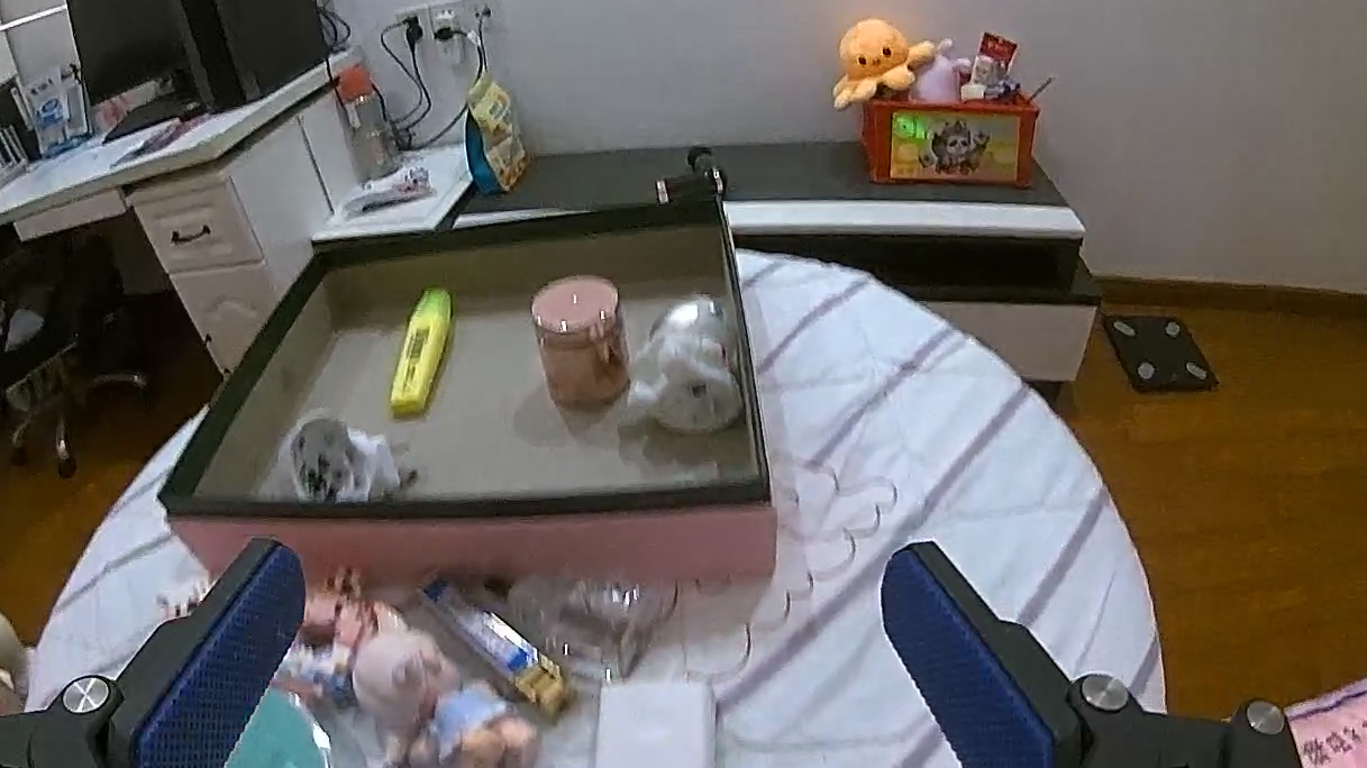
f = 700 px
(1) will need to grip the pink jar at (581, 340), how wide is it
Solution: 43 millimeters.
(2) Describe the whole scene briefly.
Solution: A large open box with a dark rim sits on a round table covered with a white striped cloth, holding a few small items, and more things, including a doll, lie in front of it. Two blue-padded gripper fingers reach in from the bottom of the view. Behind the table are a desk with a monitor, a low cabinet with toys on it, and a wooden floor.
(3) Now find how far the pink box at (489, 545) is from the yellow highlighter at (419, 353).
Solution: 172 millimeters.
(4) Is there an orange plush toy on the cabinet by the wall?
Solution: Yes, an orange plush toy is there, at the red box.
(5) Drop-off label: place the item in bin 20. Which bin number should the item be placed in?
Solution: The item should be placed in bin 20.
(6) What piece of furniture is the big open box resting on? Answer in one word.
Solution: Table
